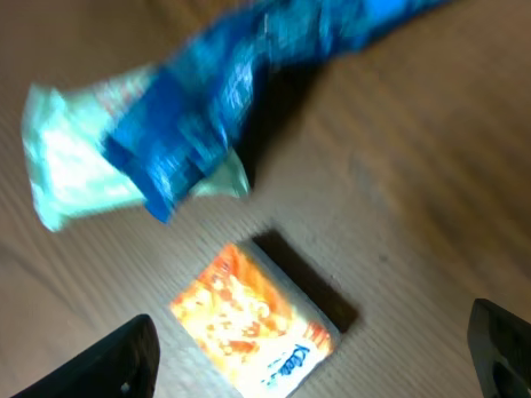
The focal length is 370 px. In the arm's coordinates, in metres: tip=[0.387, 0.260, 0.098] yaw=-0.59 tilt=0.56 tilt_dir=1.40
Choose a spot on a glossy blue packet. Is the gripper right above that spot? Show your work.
Glossy blue packet: at (176, 132)
Spot straight below the gripper: (351, 286)
Gap right in the image ≈ -0.068 m
Gap up in the image ≈ 0.070 m
Image right, in the arm's axes = (cos(yaw), sin(yaw)) = (cos(-0.59), sin(-0.59)) = (0.831, -0.556)
Image up, in the arm's axes = (-sin(yaw), cos(yaw)) = (0.556, 0.831)
Move = gap right × image right + gap up × image up = -0.068 × (0.831, -0.556) + 0.070 × (0.556, 0.831) = (-0.018, 0.096) m
Goal = tip + move = (0.387, 0.260) + (-0.018, 0.096) = (0.369, 0.356) m
Length of the move = √((-0.018)² + 0.096²) = 0.098 m
Lined up (within 0.02 m)? 0.098 ≥ 0.02, so no
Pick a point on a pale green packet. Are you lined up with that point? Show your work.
Pale green packet: at (80, 188)
Spot straight below the gripper: (351, 286)
Gap right in the image ≈ -0.142 m
Gap up in the image ≈ 0.052 m
Image right, in the arm's axes = (cos(yaw), sin(yaw)) = (cos(-0.59), sin(-0.59)) = (0.831, -0.556)
Image up, in the arm's axes = (-sin(yaw), cos(yaw)) = (0.556, 0.831)
Move = gap right × image right + gap up × image up = -0.142 × (0.831, -0.556) + 0.052 × (0.556, 0.831) = (-0.089, 0.122) m
Goal = tip + move = (0.387, 0.260) + (-0.089, 0.122) = (0.298, 0.382) m
Length of the move = √((-0.089)² + 0.122²) = 0.151 m
Lined up (within 0.02 m)? 0.151 ≥ 0.02, so no
